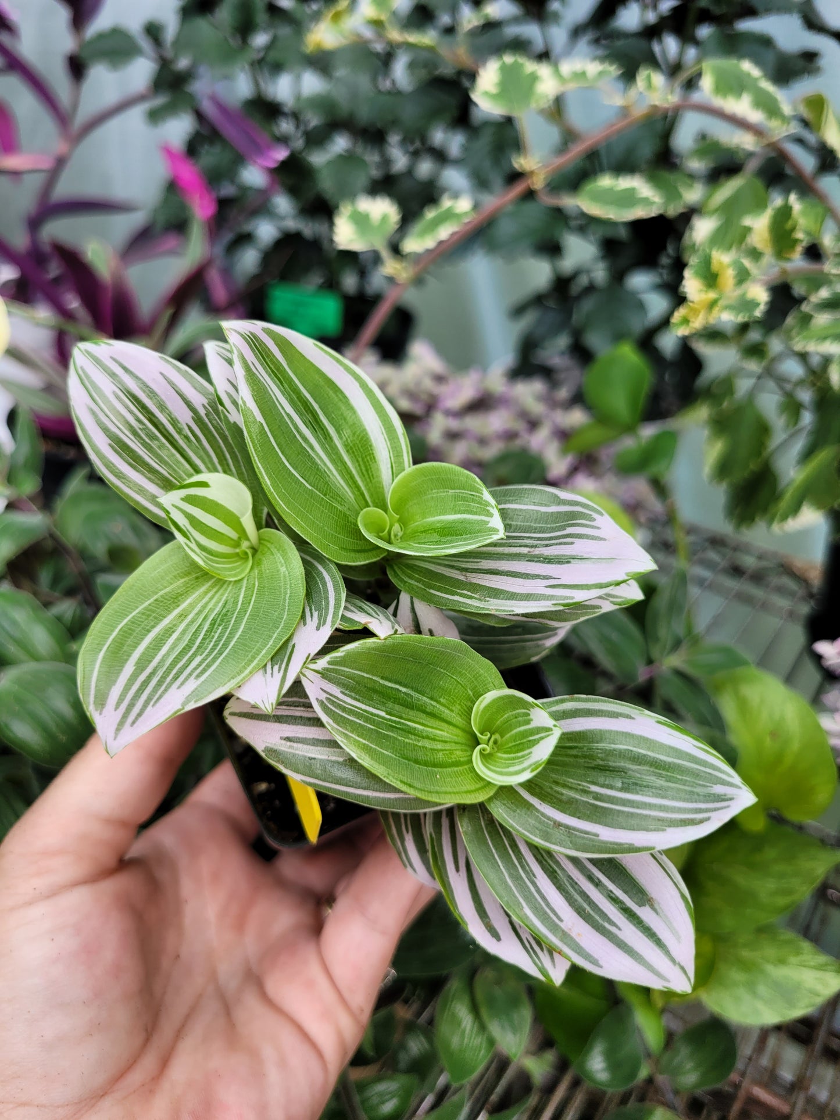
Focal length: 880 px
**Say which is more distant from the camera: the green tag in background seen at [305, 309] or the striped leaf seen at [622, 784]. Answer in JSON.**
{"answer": "green tag in background"}

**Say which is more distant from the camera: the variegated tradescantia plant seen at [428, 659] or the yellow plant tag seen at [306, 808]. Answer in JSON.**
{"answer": "yellow plant tag"}

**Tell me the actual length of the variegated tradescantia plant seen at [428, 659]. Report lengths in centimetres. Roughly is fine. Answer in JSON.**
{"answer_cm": 19}

